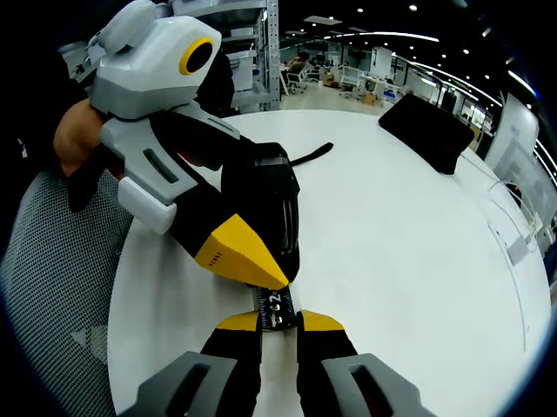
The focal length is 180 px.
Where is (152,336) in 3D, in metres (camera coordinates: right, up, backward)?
(-0.110, -0.100, -0.106)

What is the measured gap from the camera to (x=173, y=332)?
11.2cm

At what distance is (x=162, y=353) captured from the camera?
0.098 meters

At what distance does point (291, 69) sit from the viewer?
10.812ft

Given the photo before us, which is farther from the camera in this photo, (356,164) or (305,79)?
(305,79)

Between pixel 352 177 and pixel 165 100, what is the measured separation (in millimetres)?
222

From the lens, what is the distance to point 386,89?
2733mm

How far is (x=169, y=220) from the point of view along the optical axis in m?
0.072

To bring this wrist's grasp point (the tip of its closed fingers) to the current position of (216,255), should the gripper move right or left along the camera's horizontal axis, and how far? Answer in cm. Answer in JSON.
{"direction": "left", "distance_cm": 3.4}

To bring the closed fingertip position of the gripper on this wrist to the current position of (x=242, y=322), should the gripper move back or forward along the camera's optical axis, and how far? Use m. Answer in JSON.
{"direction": "back", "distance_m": 0.040}

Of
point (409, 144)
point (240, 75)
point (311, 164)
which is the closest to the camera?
point (311, 164)

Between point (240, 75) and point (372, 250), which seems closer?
point (372, 250)

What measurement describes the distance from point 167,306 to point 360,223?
0.202 metres

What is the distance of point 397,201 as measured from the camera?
0.197m

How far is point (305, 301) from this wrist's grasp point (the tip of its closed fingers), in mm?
17

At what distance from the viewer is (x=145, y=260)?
155 mm

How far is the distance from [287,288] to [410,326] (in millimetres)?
114

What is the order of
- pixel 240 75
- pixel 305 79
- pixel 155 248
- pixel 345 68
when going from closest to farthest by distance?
pixel 155 248 < pixel 240 75 < pixel 345 68 < pixel 305 79

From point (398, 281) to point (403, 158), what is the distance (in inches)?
9.51

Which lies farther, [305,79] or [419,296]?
[305,79]

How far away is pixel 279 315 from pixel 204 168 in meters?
0.233

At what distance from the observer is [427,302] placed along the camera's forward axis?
0.387ft

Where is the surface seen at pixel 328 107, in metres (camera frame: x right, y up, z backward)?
(0.765, 1.818, -2.480)

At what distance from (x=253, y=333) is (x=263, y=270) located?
32 mm

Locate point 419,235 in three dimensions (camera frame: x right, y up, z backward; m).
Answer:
(0.156, -0.017, -0.165)

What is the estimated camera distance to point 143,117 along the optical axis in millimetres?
78

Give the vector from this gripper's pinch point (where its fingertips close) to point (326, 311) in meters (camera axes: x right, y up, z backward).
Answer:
(0.031, -0.008, -0.001)
